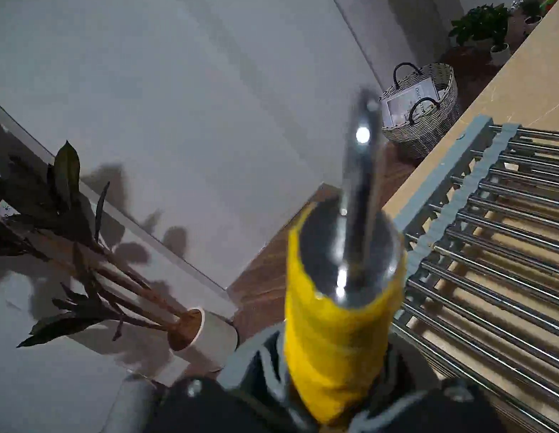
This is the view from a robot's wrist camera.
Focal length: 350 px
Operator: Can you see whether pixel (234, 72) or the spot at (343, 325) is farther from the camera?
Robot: pixel (234, 72)
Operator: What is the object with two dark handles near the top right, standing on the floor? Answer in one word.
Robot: Basket
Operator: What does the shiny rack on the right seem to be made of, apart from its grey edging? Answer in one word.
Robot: Metal
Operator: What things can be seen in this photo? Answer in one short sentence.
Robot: There is a yellow object with a shiny metal end, a rack of metal rods on a tan surface, a woven basket and some potted plants.
